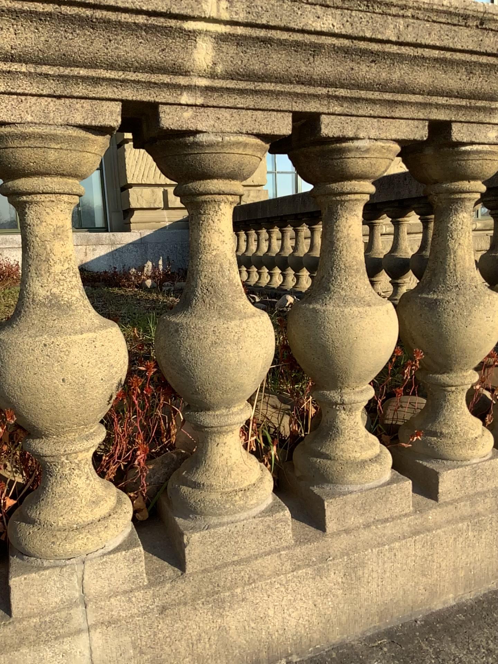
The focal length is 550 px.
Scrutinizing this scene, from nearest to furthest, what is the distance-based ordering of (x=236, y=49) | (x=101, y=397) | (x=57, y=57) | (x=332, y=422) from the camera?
(x=57, y=57), (x=236, y=49), (x=101, y=397), (x=332, y=422)

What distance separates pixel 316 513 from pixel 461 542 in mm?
300

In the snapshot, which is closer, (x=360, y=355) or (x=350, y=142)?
(x=350, y=142)

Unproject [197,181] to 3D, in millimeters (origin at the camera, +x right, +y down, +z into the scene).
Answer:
(-77, -218, 839)

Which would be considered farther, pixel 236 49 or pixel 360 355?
pixel 360 355

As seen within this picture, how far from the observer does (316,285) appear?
999mm

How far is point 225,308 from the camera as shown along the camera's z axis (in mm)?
869

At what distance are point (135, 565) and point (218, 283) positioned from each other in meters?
0.45

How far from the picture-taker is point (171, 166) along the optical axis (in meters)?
0.82

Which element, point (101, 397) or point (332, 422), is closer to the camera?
point (101, 397)

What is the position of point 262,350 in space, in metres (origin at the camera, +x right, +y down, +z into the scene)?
(0.02, 0.04, 0.88)

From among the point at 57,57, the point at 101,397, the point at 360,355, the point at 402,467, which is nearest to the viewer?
the point at 57,57

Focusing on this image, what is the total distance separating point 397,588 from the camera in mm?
1021

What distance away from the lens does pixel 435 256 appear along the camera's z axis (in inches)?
42.7

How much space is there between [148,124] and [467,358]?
725mm

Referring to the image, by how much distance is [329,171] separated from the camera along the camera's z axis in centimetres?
93

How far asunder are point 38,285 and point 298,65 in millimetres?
485

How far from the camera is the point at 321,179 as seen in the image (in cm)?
94

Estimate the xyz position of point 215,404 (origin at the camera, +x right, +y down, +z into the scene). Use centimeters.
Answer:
(-5, 13, 90)

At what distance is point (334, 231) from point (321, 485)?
0.46 m

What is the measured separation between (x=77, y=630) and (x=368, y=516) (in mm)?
516

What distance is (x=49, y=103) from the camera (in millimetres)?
701

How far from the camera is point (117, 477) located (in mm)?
1086
